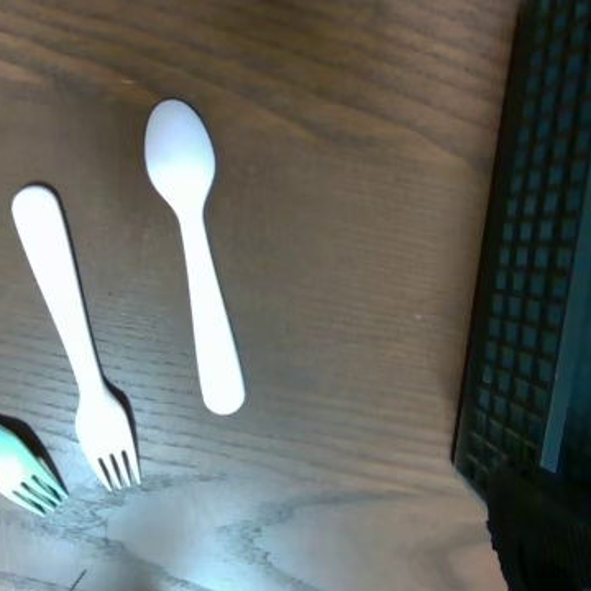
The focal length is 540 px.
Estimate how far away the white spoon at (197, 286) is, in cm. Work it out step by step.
True span ≈ 16.1 cm
Edge pixels: (171, 100), (216, 412)
Span in pixels = √((216 − 171)² + (412 − 100)²) = 315 px
Distance from the camera = focal length × true span / span in pixels = 540 × 16.1 / 315 = 27.6 cm
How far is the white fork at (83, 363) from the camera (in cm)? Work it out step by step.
True span ≈ 16.1 cm
Edge pixels: (32, 185), (120, 488)
Span in pixels = √((120 − 32)² + (488 − 185)²) = 316 px
Distance from the camera = focal length × true span / span in pixels = 540 × 16.1 / 316 = 27.5 cm
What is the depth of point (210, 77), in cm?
26.6
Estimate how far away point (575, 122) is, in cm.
22.7
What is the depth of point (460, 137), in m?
0.284
